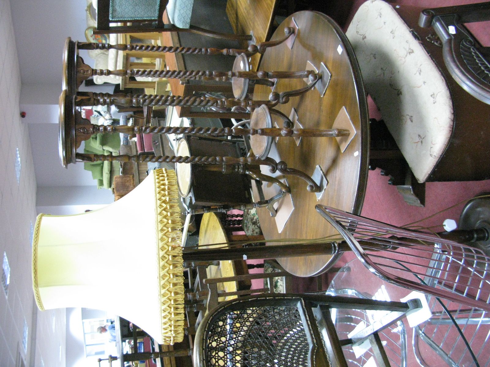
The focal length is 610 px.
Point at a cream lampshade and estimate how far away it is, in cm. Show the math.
Location: (117, 259)
Edges: (32, 265), (181, 254)
Size in the image = √((181 − 32)² + (265 − 254)²) = 149 px
Physical size ≈ 38.9 cm
Distance from the camera = focal length × physical size / size in the image = 610 × 38.9 / 149 = 159.3 cm
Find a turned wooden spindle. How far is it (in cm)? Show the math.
Location: (210, 130)
Edges: (75, 130), (347, 134)
Size in the image = √((347 − 75)² + (134 − 130)²) = 272 px
Physical size ≈ 83.4 cm
Distance from the camera = focal length × physical size / size in the image = 610 × 83.4 / 272 = 187.0 cm
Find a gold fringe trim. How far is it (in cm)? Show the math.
Location: (169, 255)
Edges: (163, 168), (174, 342)
Size in the image = √((174 − 163)² + (342 − 168)²) = 174 px
Physical size ≈ 44.0 cm
Distance from the camera = focal length × physical size / size in the image = 610 × 44.0 / 174 = 154.3 cm
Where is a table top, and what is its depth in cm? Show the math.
Location: (318, 150)
Edges: (312, 275), (320, 13)
Size in the image = √((320 − 312)² + (275 − 13)²) = 262 px
Physical size ≈ 86.4 cm
Distance from the camera = focal length × physical size / size in the image = 610 × 86.4 / 262 = 201.2 cm
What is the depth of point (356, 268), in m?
1.971
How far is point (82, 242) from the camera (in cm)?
162.0
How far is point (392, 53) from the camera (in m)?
2.013
